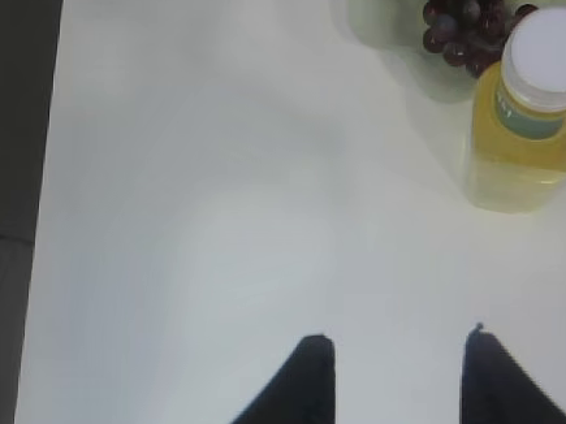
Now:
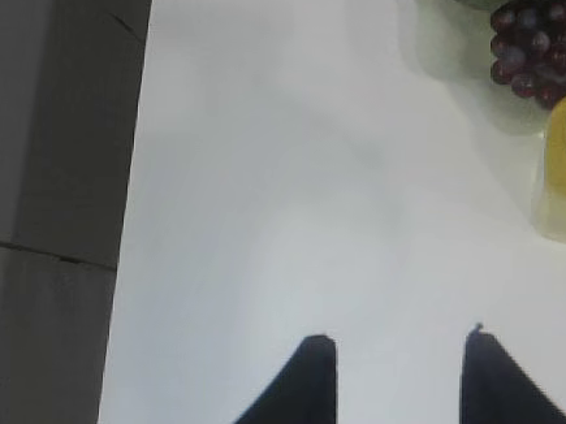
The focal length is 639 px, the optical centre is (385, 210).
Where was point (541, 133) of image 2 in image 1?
[470, 100]
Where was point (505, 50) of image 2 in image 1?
[437, 17]
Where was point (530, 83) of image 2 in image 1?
[461, 52]
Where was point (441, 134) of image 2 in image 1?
[374, 103]
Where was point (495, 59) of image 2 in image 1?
[427, 26]
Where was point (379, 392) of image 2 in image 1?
hidden
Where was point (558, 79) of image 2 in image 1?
[489, 48]
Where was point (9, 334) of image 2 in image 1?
out of view
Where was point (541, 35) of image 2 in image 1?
[472, 3]
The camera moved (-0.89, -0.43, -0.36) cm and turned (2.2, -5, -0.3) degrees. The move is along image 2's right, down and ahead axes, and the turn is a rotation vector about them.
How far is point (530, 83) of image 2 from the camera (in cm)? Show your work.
Match in image 1: (461, 52)
Lens distortion: small
Without the rotation = (461, 52) rotated by (-2.2, 5, 0.3) degrees = (518, 76)
Disparity in x = 518 - 530 = -12 px
Pixels from centre = 518 - 385 = 133 px
Depth = (focal length * move right - pixels from centre * move ahead) / disparity = (639 * (-0.89) - 133 * (-0.36)) / (-12) = (-568.71 - (-47.88)) / (-12) = -520.83 / (-12) = 43.4 cm
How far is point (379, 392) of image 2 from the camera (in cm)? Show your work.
Match in image 1: hidden, so can't triangulate
Depth by eye: about 45.1 cm
